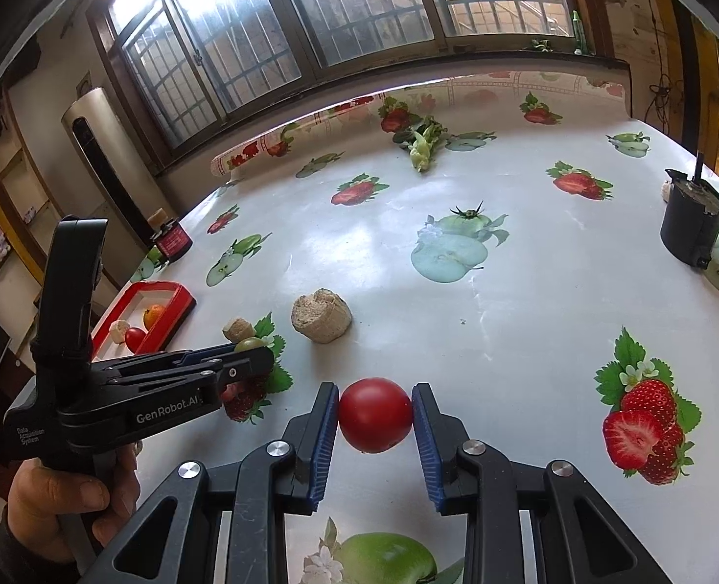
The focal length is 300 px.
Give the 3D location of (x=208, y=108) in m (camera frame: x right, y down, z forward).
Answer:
(-0.998, -1.221, 1.538)

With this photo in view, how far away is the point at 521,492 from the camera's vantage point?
5.9 centimetres

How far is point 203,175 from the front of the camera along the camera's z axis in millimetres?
1684

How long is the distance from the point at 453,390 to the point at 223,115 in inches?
75.45

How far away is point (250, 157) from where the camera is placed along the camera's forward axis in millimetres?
550

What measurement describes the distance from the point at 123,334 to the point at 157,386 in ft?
1.06

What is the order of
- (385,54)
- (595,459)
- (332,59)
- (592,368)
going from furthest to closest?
1. (332,59)
2. (385,54)
3. (592,368)
4. (595,459)

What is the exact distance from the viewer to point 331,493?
132 mm

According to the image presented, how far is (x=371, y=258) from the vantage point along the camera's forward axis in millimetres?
257

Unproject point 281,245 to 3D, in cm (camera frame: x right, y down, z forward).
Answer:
(-8.8, -5.2, 33.0)

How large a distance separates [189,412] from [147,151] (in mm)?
2345

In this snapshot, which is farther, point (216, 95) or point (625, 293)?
point (216, 95)

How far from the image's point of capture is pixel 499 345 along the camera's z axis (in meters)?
0.16

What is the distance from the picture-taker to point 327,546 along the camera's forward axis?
111 mm

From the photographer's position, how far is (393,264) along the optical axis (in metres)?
0.24

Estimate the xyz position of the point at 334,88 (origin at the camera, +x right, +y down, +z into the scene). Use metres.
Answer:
(-0.124, -0.918, 1.132)

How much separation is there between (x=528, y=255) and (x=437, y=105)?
1.364ft

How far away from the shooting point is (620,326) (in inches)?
5.25

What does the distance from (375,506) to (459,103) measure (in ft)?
1.93

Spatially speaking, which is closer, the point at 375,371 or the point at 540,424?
the point at 540,424

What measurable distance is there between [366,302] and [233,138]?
1.67 meters

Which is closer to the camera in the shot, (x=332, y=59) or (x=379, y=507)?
(x=379, y=507)

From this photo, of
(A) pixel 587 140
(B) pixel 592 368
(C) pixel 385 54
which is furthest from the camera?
(C) pixel 385 54
